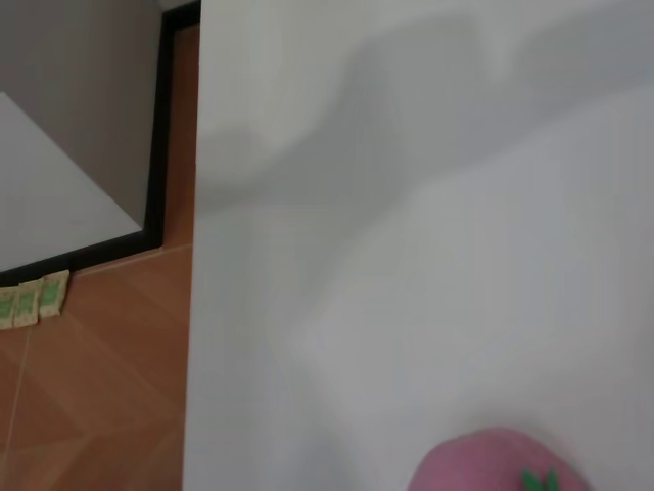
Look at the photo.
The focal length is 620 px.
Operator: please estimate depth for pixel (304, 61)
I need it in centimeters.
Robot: around 39.2 centimeters
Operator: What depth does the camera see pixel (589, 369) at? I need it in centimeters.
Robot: around 23.6 centimeters
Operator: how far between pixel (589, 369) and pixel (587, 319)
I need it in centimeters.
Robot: around 2.1 centimeters
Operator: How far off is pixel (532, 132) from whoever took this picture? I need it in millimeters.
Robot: around 305 millimeters
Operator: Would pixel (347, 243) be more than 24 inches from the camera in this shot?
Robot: no
